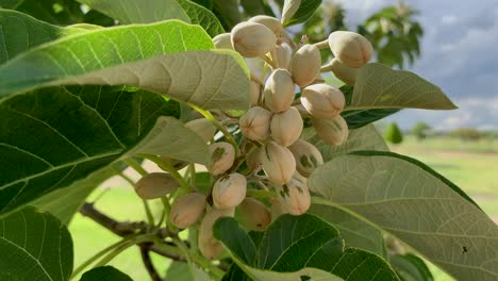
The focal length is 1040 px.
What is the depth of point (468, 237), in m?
0.436
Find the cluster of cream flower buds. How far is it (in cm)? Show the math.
Location: (268, 131)
Endpoints: (198, 244), (336, 31)
Size in the image = sqrt((336 - 198)**2 + (244 - 31)**2) = 254 px
Real size ~ 10.5 cm
Depth = focal length * real size / size in the image = 1040 * 10.5 / 254 = 43.0 cm
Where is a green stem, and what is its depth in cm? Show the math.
Location: (125, 247)
Endpoints: (94, 266), (153, 234)
Size in the image = sqrt((153 - 94)**2 + (266 - 234)**2) = 67 px
Real size ~ 3.3 cm
Depth = focal length * real size / size in the image = 1040 * 3.3 / 67 = 51.2 cm
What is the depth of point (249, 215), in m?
0.460
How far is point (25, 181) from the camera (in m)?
0.357
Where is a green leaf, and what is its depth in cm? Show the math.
Location: (395, 91)
Endpoints: (354, 85), (452, 102)
Size in the image = sqrt((452 - 354)**2 + (102 - 85)**2) = 99 px
Real size ~ 4.2 cm
Depth = focal length * real size / size in the image = 1040 * 4.2 / 99 = 44.1 cm
